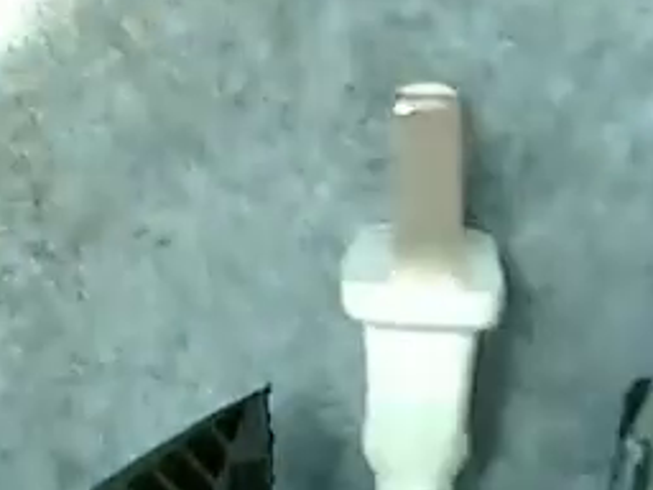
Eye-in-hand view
What's the distance to the loose white two-prong plug at 419,327 from the camera position? Answer: 11.3 cm
distance point 16,169 and the loose white two-prong plug at 419,327 Answer: 4.7 cm
How far does the camera sit from point 442,445? Answer: 11.7 cm
How far from the camera would you say point 14,473 is? Answer: 13.3 cm
